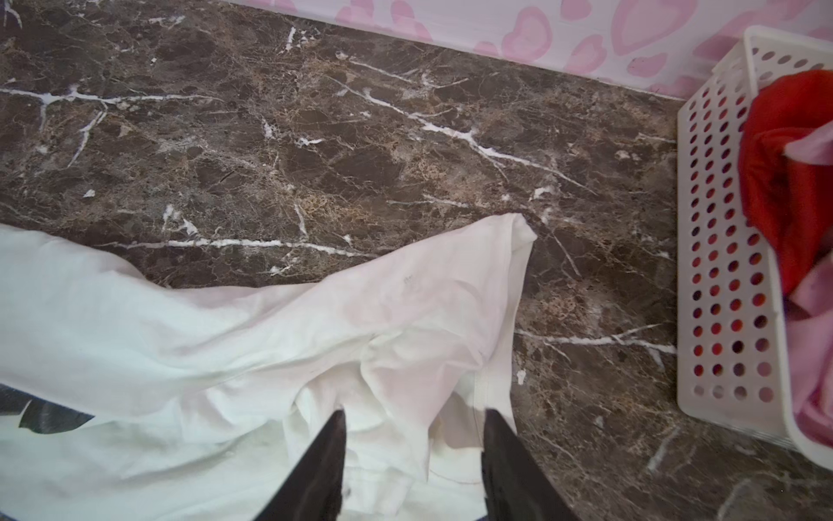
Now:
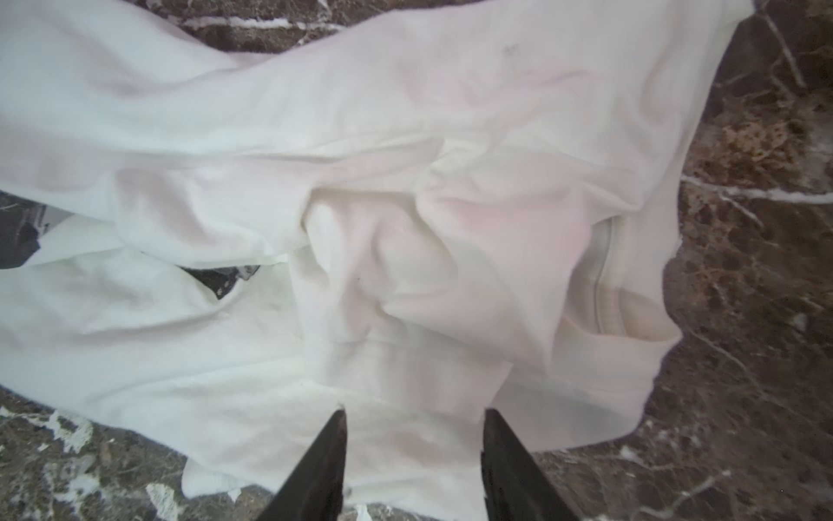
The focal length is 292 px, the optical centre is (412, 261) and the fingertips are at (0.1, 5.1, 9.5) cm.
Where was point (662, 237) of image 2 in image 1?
[504, 375]
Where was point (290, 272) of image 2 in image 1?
[284, 428]
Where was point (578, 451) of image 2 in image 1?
out of view
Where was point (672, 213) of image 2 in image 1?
[509, 359]
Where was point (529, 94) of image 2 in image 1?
[419, 303]
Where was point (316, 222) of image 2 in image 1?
[301, 399]
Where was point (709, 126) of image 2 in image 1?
[533, 300]
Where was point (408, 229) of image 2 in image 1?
[356, 390]
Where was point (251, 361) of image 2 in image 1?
[246, 487]
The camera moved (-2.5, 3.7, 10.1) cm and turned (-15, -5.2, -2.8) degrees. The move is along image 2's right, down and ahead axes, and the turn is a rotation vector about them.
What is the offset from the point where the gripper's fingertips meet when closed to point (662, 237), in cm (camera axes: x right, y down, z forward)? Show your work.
Match in image 1: (504, 375)
Lens distortion: small
Without the rotation = (504, 375) rotated by (15, 5.2, 2.8) degrees = (523, 300)
Shift in x = 523 - 662 = -139 px
Pixels from centre = 523 - 412 = 111 px
Depth = (focal length × move right - pixels from centre × move ahead) / shift = (292 × (-2.5) - 111 × 10.1) / (-139) = (-730 - 1121.1) / (-139) = -1851.1 / (-139) = 13.3 cm
Right of the camera = (x - centre x) × depth / focal length = (662 - 412) × 13.3 / 292 = 11.4 cm
Down from the camera = (y - centre y) × depth / focal length = (237 - 261) × 13.3 / 292 = -1.1 cm
Offset = (right, down, depth) - fingertips = (11.4, -1.1, 13.3) - (0.1, 5.1, 9.5) = (11.3, -6.2, 3.8) cm
Between the fingers? no
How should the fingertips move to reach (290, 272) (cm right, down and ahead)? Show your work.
Match in image 1: (284, 428)
Lens distortion: small, but non-square pixels can throw off triangulation
Depth ≈ 12.1 cm
Right of the camera = (x - centre x) × depth / focal length = (290 - 412) × 12.1 / 292 = -5.1 cm
Down from the camera = (y - centre y) × depth / focal length = (272 - 261) × 12.1 / 292 = 0.5 cm
Offset = (right, down, depth) - fingertips = (-5.1, 0.5, 12.1) - (0.1, 5.1, 9.5) = (-5.2, -4.6, 2.6) cm
Between the fingers? no
